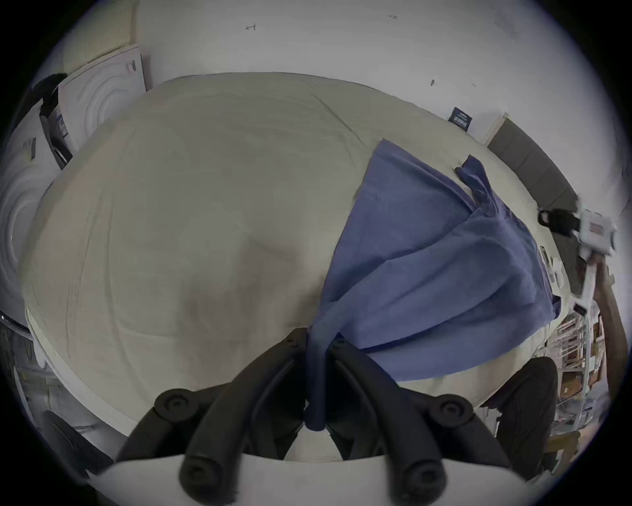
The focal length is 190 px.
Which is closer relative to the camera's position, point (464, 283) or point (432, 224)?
point (464, 283)

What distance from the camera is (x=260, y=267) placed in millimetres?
143

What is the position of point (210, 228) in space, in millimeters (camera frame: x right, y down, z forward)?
(-95, -23, 150)

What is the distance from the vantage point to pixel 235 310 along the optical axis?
125 millimetres

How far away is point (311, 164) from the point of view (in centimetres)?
20.9

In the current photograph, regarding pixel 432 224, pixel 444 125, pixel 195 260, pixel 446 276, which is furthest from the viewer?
pixel 444 125

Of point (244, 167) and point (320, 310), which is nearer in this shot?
point (320, 310)

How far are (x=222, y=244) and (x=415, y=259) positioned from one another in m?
0.180

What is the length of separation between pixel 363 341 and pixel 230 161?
235 millimetres

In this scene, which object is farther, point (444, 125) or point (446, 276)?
point (444, 125)

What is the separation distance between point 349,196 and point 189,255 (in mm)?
168

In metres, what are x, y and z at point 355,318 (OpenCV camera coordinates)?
(0.030, 0.050, 0.138)

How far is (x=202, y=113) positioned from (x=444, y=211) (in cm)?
46.2

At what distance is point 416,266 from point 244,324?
0.532 ft

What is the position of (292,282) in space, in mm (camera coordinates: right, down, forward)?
(-19, 22, 143)

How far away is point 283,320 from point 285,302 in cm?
1.4

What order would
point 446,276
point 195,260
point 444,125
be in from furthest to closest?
point 444,125 → point 446,276 → point 195,260

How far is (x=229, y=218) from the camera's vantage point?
0.157 meters

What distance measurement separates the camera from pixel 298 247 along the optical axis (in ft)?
0.514

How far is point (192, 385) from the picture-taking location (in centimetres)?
9.3

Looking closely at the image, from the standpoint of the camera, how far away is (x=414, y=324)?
0.151m

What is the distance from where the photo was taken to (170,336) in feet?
0.343

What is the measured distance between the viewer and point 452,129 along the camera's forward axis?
63.1cm
